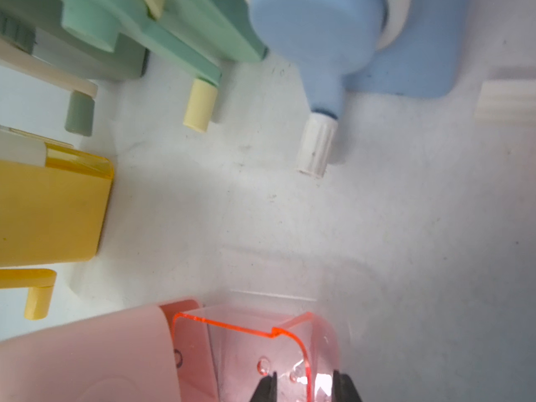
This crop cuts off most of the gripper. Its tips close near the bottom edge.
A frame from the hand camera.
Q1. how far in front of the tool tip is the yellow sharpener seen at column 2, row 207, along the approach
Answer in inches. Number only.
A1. 2.2

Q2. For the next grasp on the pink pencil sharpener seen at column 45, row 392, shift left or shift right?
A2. left

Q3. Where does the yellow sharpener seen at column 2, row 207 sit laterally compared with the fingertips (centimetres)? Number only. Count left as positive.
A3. 13.9

